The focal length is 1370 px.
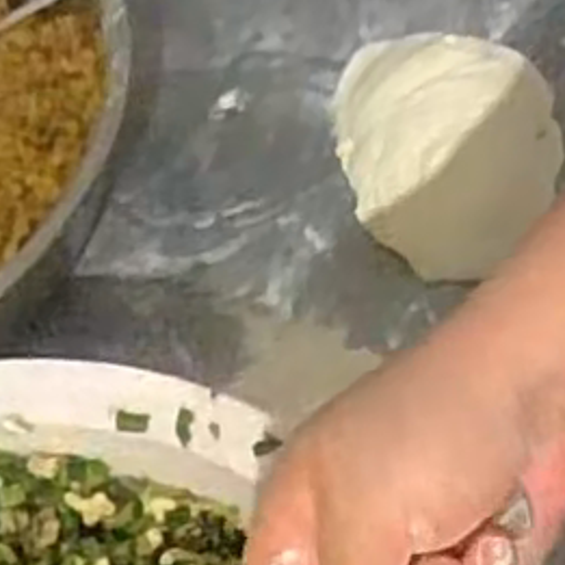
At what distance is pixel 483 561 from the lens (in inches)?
13.81

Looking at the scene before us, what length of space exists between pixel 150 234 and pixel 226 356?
81 millimetres

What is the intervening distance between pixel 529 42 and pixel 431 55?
69 mm

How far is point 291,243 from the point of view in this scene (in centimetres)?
66.9

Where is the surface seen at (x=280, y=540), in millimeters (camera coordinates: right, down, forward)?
(-1, 72, 378)

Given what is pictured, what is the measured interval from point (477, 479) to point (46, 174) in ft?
1.170

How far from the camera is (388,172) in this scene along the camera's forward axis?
655mm

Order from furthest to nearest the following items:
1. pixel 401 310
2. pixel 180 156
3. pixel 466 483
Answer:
pixel 180 156, pixel 401 310, pixel 466 483

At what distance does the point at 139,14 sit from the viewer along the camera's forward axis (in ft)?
2.469

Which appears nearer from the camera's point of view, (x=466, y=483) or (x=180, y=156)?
(x=466, y=483)

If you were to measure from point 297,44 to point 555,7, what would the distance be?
0.448 ft

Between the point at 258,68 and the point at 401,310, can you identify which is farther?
the point at 258,68

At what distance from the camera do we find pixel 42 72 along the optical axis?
697 millimetres

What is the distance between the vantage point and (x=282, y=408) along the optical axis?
63.1 centimetres

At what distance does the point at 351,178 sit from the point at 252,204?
0.051 meters

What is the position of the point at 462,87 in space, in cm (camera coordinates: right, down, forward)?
(8.5, -9.2, 66.1)

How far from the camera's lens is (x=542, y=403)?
0.353 metres

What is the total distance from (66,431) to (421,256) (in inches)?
8.54

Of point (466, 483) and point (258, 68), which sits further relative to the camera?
point (258, 68)

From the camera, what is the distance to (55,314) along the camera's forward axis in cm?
66.4

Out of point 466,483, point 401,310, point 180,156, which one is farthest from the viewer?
point 180,156

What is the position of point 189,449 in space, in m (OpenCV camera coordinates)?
(-0.033, 0.059, 0.486)

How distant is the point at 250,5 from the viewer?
0.760 meters
